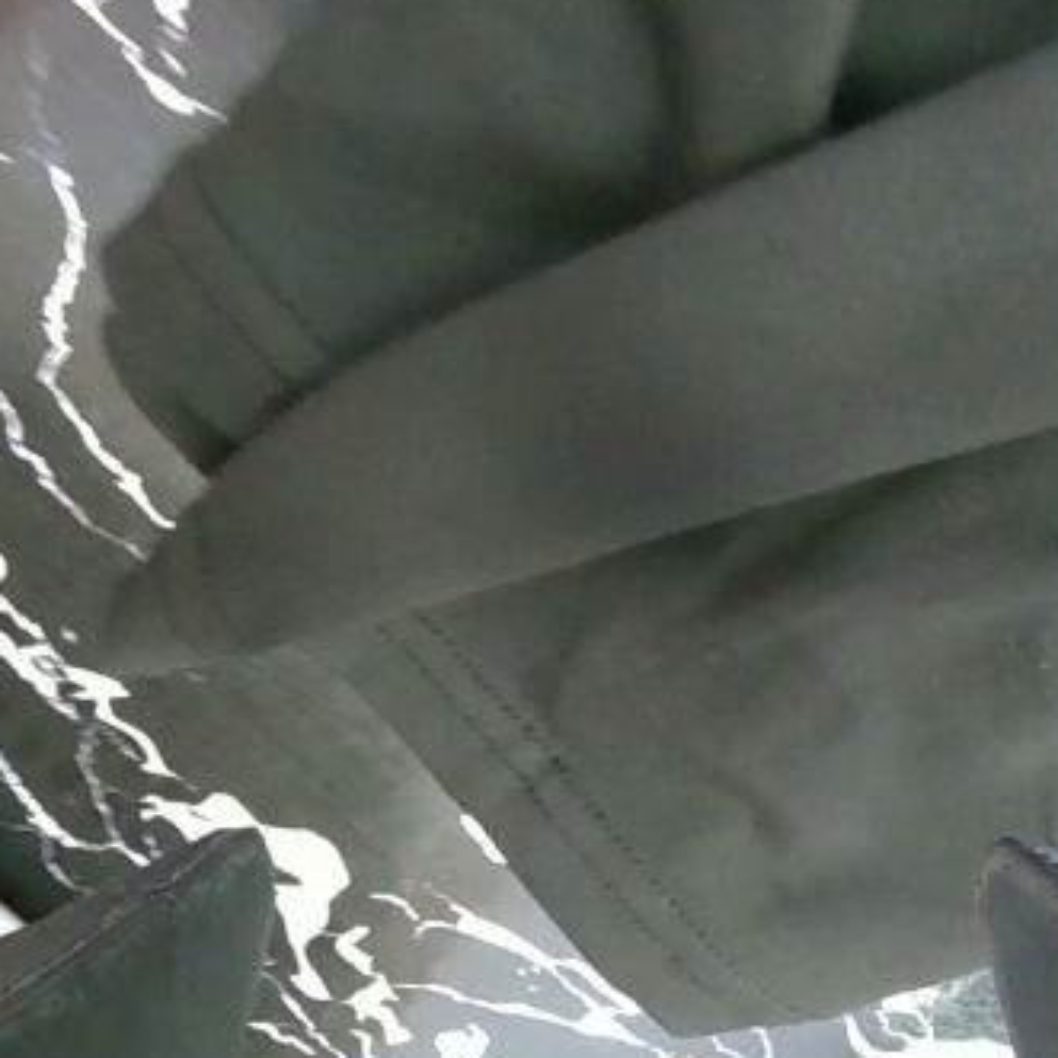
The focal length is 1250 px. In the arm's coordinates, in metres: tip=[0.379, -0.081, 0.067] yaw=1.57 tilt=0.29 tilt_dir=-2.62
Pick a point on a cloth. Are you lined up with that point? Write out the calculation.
Cloth: at (851, 404)
Spot straight below the gripper: (660, 714)
Gap right in the picture ≈ 0.021 m
Gap up in the picture ≈ 0.051 m
Picture right, in the arm's axes = (cos(yaw), sin(yaw)) = (cos(1.57), sin(1.57)) = (0.001, 1.000)
Picture up, in the arm's axes = (-sin(yaw), cos(yaw)) = (-1.000, 0.001)
Move = gap right * picture right + gap up * picture up = 0.021 * (0.001, 1.000) + 0.051 * (-1.000, 0.001) = (-0.051, 0.021) m
Target = tip + move = (0.379, -0.081) + (-0.051, 0.021) = (0.328, -0.060) m
Length of the move = sqrt((-0.051)^2 + 0.021^2) = 0.055 m
Lined up (within 0.02 m)? 0.055 >= 0.02, so no
